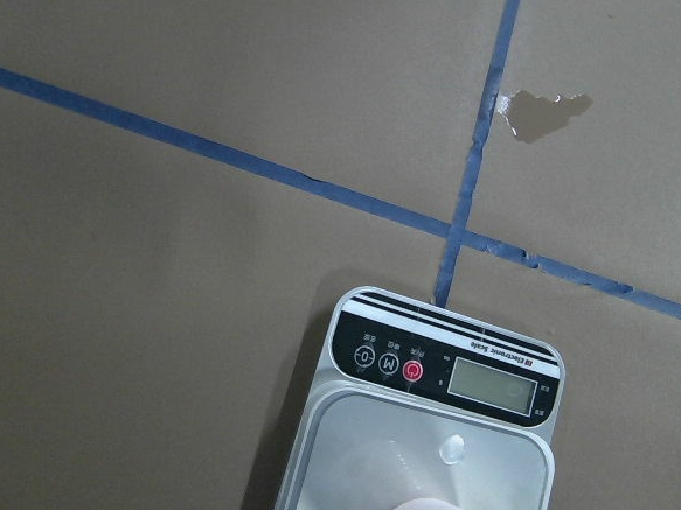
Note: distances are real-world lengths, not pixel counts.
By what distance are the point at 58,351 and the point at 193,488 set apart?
0.102 m

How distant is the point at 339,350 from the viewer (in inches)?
11.79

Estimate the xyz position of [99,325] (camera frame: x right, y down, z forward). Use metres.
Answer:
(-0.129, 0.038, 0.293)

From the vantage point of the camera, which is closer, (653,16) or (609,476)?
(609,476)

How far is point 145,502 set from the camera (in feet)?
0.951

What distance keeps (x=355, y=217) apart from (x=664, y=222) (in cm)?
22.2

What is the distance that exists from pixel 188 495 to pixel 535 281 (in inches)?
9.59

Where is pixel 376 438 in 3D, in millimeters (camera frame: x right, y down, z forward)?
(19, 97, 287)

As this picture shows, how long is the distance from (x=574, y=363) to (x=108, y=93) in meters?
0.327

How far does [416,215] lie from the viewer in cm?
33.6

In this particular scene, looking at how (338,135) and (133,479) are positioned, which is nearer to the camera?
(133,479)

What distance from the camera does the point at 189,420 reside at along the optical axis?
0.298m

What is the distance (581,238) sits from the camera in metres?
0.360

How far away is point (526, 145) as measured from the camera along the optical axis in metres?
0.357

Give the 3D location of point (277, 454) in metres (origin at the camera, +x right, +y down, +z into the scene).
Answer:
(-0.036, 0.113, 0.306)

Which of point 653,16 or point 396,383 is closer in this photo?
point 396,383

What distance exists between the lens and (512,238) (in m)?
0.349

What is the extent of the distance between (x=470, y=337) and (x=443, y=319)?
2.0 centimetres

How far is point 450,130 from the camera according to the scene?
0.346 metres

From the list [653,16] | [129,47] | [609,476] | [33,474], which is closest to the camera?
[33,474]

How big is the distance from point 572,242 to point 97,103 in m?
0.303

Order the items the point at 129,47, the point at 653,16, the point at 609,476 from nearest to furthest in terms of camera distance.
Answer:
the point at 129,47
the point at 609,476
the point at 653,16

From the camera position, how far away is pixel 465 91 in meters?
0.351
